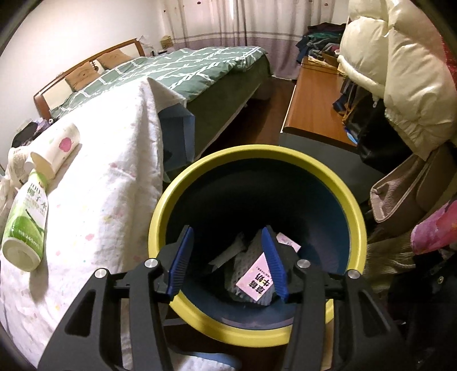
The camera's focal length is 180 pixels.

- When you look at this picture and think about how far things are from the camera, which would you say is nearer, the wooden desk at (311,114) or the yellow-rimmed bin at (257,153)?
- That's the yellow-rimmed bin.
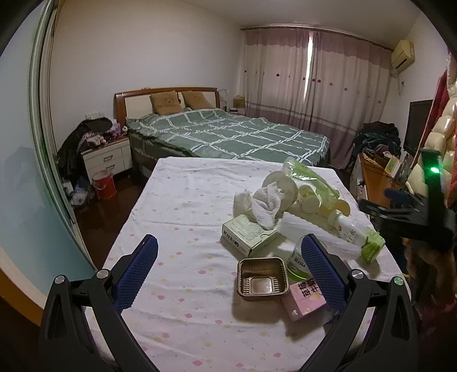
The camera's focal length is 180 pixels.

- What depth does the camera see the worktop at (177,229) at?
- The worktop at (177,229) sits about 0.33 metres away.
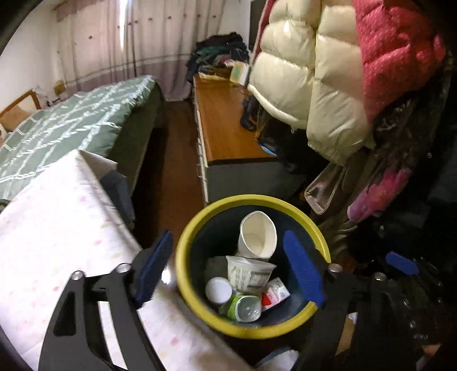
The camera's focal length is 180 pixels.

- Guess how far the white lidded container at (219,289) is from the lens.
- That's 0.28 metres.
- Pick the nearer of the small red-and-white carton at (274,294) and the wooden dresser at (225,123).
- The small red-and-white carton is nearer the lens.
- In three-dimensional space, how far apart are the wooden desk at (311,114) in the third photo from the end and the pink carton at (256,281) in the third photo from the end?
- ~0.55 metres
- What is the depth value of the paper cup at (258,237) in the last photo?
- Maybe 0.31 metres.
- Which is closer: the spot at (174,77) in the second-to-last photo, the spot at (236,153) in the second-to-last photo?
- The spot at (236,153) in the second-to-last photo is the nearer one.
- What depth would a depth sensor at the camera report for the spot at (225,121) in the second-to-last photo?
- Maybe 2.22 metres.
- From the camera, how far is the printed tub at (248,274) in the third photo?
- I'd say 0.26 metres.
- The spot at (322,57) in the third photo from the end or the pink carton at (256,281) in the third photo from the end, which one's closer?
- The pink carton at (256,281) in the third photo from the end is in front.
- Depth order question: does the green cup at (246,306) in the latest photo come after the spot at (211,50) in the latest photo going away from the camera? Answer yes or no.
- no
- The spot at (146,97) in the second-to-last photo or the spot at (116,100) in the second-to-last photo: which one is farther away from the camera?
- That's the spot at (146,97) in the second-to-last photo.
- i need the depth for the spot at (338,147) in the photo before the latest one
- I'd say 2.58 metres.
